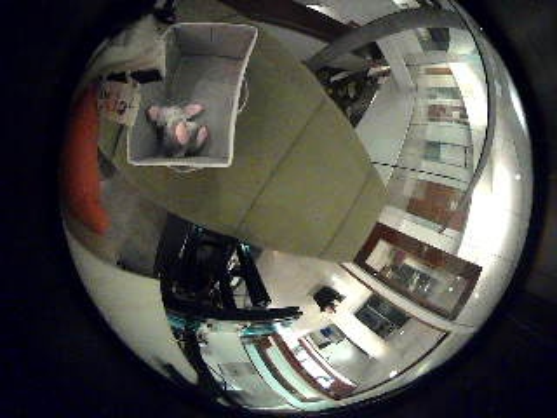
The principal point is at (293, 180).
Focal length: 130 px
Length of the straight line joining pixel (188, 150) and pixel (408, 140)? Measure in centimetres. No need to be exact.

roughly 352 centimetres

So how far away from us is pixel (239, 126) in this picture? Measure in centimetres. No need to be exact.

roughly 38 centimetres

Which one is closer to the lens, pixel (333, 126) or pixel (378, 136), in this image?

pixel (333, 126)

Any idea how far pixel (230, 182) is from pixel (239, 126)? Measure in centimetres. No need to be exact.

roughly 18 centimetres

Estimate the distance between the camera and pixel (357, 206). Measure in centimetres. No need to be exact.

roughly 81 centimetres

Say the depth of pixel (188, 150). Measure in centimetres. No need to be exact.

roughly 28 centimetres

